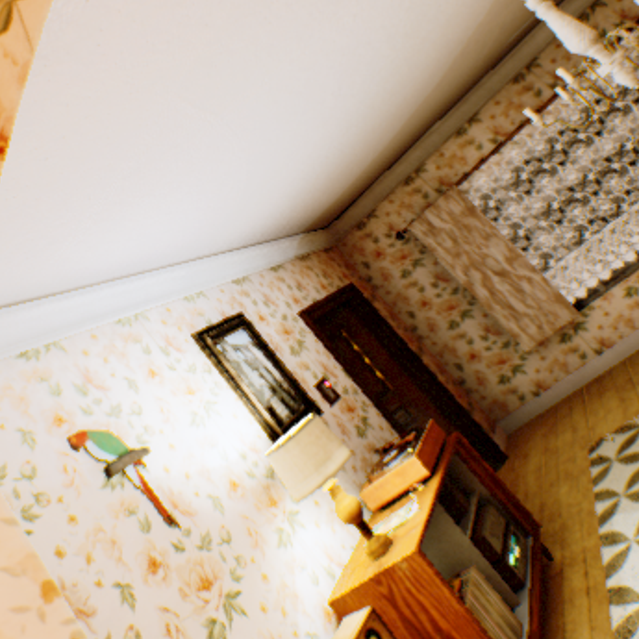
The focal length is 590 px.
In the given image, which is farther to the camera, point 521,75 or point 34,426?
point 521,75

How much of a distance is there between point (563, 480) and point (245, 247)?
10.8 ft

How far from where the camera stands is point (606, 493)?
193 inches

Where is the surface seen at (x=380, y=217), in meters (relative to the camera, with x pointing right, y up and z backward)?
(0.73, 1.32, -7.56)

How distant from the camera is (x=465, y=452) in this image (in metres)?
4.73

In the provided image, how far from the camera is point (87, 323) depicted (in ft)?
11.2

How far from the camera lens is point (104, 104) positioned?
6.79ft

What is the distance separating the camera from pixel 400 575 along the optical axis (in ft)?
11.0

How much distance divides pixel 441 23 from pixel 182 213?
2312 millimetres

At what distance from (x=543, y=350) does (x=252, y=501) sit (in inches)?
186

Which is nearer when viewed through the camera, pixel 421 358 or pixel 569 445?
pixel 569 445

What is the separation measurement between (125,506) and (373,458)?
8.17 feet

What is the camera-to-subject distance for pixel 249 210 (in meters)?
4.61

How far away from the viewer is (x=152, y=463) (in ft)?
10.6

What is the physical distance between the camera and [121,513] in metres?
2.89

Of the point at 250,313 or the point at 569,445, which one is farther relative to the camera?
the point at 569,445

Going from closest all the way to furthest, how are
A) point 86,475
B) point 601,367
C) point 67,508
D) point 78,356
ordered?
point 67,508
point 86,475
point 78,356
point 601,367

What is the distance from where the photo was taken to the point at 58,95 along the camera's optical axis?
1832 millimetres

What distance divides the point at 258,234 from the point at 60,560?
3501 millimetres

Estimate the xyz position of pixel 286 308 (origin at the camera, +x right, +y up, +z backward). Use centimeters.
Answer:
(-34, 13, -559)

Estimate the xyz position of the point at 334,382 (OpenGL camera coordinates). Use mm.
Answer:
(87, -503, -5358)

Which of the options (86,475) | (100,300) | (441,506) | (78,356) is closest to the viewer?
(86,475)

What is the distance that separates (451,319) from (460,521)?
139 inches
